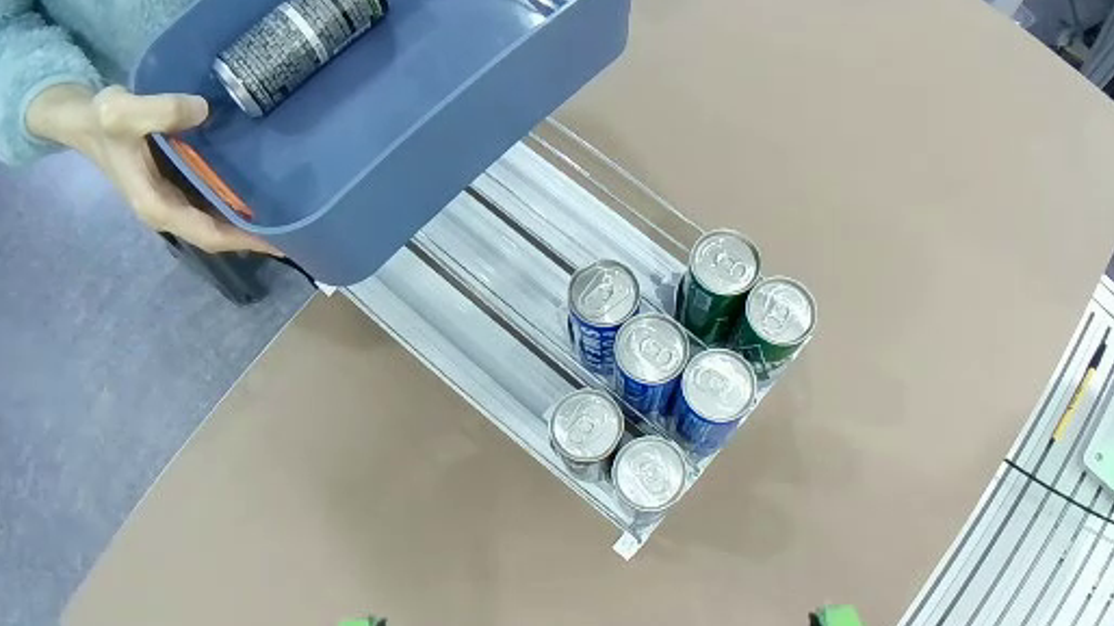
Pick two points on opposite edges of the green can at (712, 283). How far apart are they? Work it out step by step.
Physical size ≈ 4.3 cm
Edge pixels: (688, 271), (742, 298)
Size in the image = √((742 - 688)² + (298 - 271)²) = 60 px
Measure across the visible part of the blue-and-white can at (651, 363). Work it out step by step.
Physical size ≈ 4.7 cm
Edge pixels: (616, 348), (679, 376)
Size in the image = √((679 - 616)² + (376 - 348)²) = 69 px
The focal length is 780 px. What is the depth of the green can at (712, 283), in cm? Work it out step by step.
Depth = focal length × physical size / size in the image = 780 × 4.3 / 60 = 55.9 cm
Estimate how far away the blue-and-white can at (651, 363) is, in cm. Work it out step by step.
Depth = focal length × physical size / size in the image = 780 × 4.7 / 69 = 53.1 cm
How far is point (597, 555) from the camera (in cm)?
63.9
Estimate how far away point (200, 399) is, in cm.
157.8
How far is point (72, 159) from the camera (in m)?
1.75
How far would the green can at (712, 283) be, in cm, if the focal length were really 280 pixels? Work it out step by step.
Depth = focal length × physical size / size in the image = 280 × 4.3 / 60 = 20.1 cm
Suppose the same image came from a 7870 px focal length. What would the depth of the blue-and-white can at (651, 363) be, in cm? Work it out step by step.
Depth = focal length × physical size / size in the image = 7870 × 4.7 / 69 = 536.1 cm
